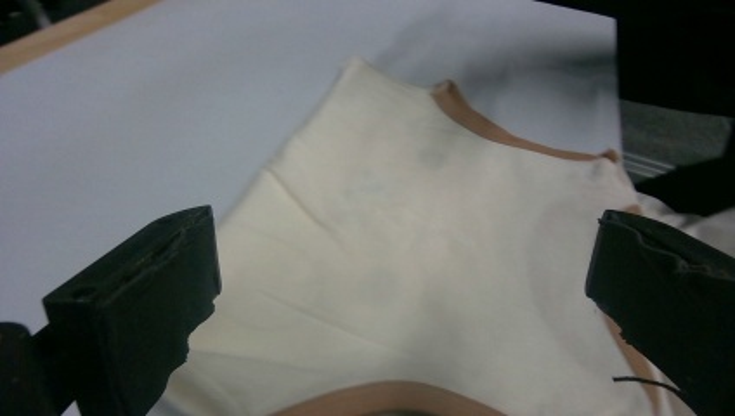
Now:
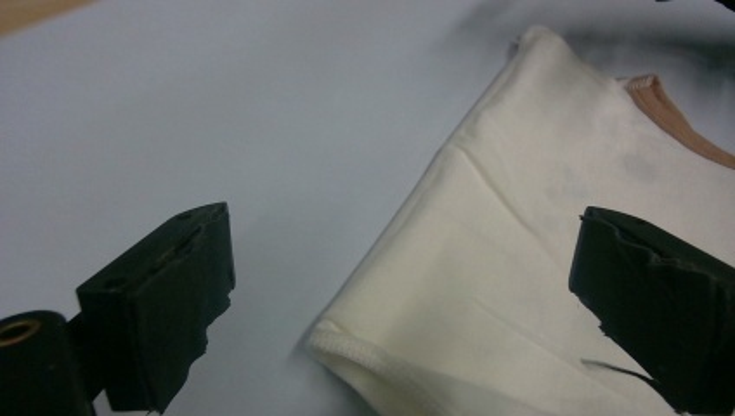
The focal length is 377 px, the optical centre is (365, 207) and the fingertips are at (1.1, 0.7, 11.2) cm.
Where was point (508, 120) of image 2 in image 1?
[314, 139]
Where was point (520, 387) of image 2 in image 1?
[290, 353]
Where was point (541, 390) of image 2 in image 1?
[308, 352]
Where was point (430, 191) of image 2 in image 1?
[233, 209]
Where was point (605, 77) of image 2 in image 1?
[412, 88]
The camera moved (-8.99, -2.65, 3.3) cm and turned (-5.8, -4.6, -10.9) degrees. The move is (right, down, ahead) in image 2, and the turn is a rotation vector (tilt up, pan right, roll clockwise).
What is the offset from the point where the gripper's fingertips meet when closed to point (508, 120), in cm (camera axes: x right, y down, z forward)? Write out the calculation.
In image 1: (314, 139)
Lens distortion: small
Corrected for the turn = (314, 139) rotated by (5.8, 4.6, 10.9) degrees = (361, 94)
Parallax in x = 361 - 508 = -147 px
Pixels from centre = 361 - 365 = -4 px
Depth = (focal length * move right - pixels from centre * move ahead) / parallax = (377 * (-8.99) - (-4) * 3.3) / (-147) = (-3389.23 - (-13.2)) / (-147) = -3376.03 / (-147) = 23.0 cm
Right of the camera = (x - centre x) * depth / focal length = (508 - 365) * 23.0 / 377 = 8.7 cm
Down from the camera = (y - centre y) * depth / focal length = (120 - 207) * 23.0 / 377 = -5.3 cm
Offset = (right, down, depth) - fingertips = (8.7, -5.3, 23.0) - (1.1, 0.7, 11.2) = (7.6, -6.0, 11.8) cm
If I closed now, would that point be between the fingertips? no
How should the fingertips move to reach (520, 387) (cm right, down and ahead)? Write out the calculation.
In image 1: (290, 353)
Lens distortion: small
Corrected for the turn = (290, 353) rotated by (5.8, 4.6, 10.9) degrees = (301, 296)
Parallax in x = 301 - 520 = -219 px
Pixels from centre = 301 - 365 = -64 px
Depth = (focal length * move right - pixels from centre * move ahead) / parallax = (377 * (-8.99) - (-64) * 3.3) / (-219) = (-3389.23 - (-211.2)) / (-219) = -3178.03 / (-219) = 14.5 cm
Right of the camera = (x - centre x) * depth / focal length = (520 - 365) * 14.5 / 377 = 6.0 cm
Down from the camera = (y - centre y) * depth / focal length = (387 - 207) * 14.5 / 377 = 6.9 cm
Offset = (right, down, depth) - fingertips = (6.0, 6.9, 14.5) - (1.1, 0.7, 11.2) = (4.9, 6.2, 3.3) cm
If I closed now, would that point be between the fingertips? no
